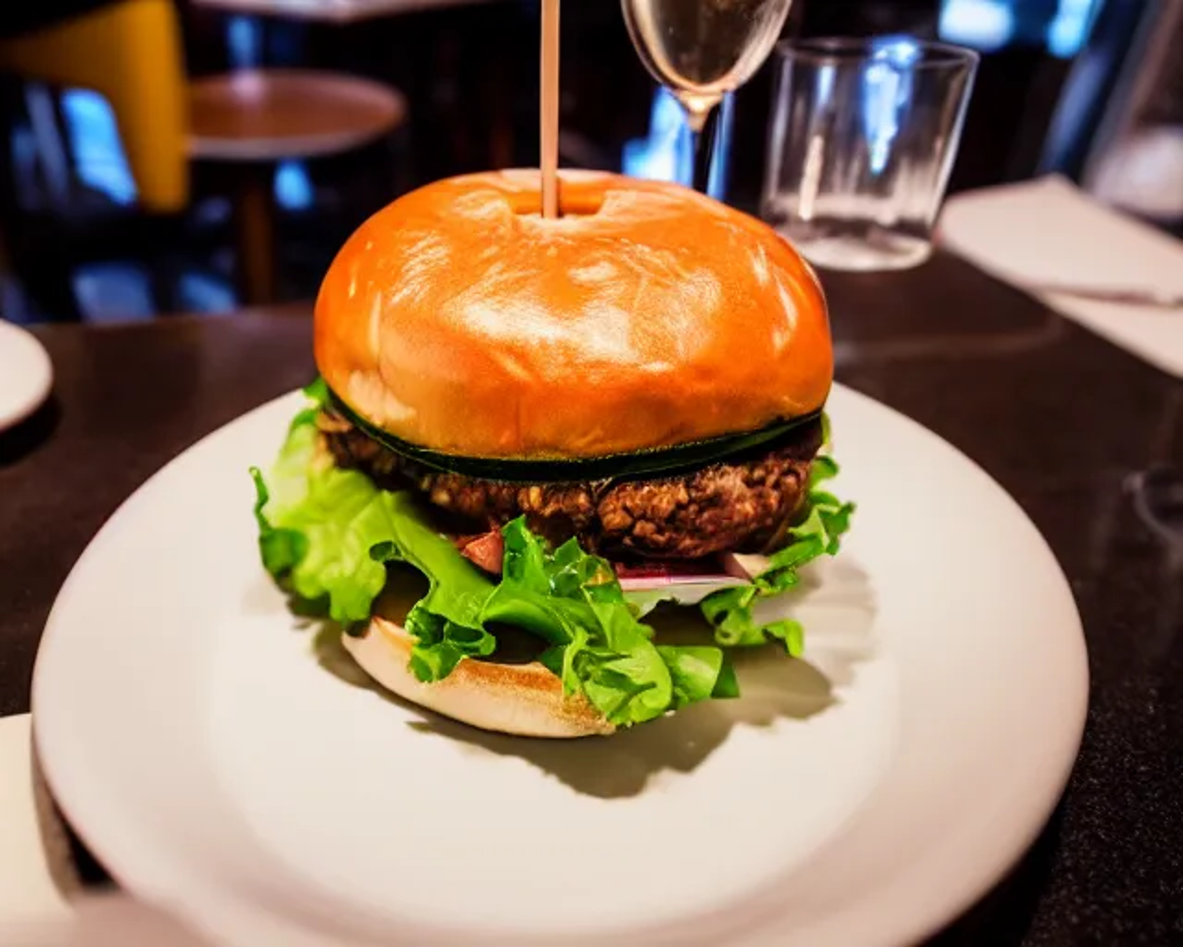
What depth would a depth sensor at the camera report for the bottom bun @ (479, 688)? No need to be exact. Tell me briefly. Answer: Approximately 35 cm.
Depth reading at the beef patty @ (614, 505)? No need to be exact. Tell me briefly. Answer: 35 cm.
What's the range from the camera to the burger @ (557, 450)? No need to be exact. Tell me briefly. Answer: It's about 34 cm away.
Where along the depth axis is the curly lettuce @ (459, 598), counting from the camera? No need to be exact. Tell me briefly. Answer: The curly lettuce @ (459, 598) sits about 34 cm away.
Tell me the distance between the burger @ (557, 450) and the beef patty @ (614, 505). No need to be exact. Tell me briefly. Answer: Best guess: 2 cm.
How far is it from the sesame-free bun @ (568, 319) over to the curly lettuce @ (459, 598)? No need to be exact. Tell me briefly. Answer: My estimate is 6 cm.
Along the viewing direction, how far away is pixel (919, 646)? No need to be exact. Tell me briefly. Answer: Approximately 37 cm.
